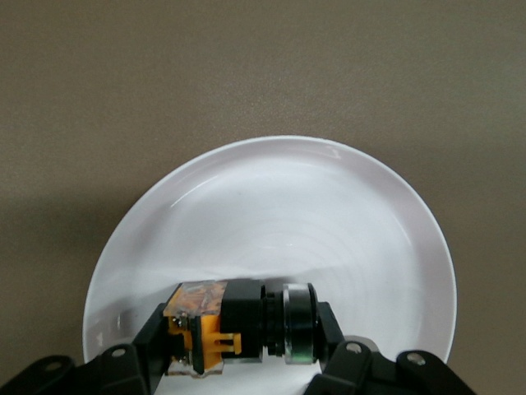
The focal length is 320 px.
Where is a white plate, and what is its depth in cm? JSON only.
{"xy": [291, 209], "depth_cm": 16.4}
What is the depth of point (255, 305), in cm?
13.3
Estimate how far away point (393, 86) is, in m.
0.17
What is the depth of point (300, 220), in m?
0.17
